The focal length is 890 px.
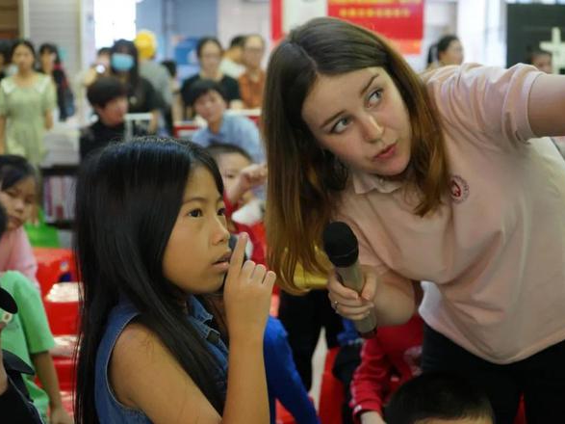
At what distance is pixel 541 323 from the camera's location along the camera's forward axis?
1.64 meters

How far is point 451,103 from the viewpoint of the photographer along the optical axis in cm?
158

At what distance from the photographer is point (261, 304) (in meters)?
1.24

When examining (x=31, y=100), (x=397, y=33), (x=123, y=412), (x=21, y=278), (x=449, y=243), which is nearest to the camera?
(x=123, y=412)

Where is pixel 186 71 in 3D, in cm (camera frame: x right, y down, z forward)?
(-150, -218, 1383)

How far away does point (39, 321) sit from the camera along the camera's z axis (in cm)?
216

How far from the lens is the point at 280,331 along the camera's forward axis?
216 centimetres

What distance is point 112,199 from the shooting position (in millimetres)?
1308

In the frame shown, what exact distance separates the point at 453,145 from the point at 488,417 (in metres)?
0.52

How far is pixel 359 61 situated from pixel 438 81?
0.18m

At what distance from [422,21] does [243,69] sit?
2.55 meters

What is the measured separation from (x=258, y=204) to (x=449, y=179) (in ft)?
5.33

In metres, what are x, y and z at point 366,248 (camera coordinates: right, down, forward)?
(0.16, 0.07, 1.71)

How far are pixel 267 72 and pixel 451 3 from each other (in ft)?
43.0

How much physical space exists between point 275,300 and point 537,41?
123 inches

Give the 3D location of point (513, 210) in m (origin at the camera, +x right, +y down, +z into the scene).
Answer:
(0.40, 0.00, 1.56)

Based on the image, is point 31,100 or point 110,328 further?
point 31,100

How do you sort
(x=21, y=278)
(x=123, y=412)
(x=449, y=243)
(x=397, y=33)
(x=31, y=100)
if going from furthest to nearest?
(x=31, y=100) > (x=397, y=33) > (x=21, y=278) > (x=449, y=243) > (x=123, y=412)

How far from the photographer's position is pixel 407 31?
526 centimetres

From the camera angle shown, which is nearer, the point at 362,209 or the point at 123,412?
the point at 123,412

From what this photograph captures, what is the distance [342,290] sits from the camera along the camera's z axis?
153cm

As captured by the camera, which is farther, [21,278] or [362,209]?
[21,278]

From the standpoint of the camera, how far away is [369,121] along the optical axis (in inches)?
58.8
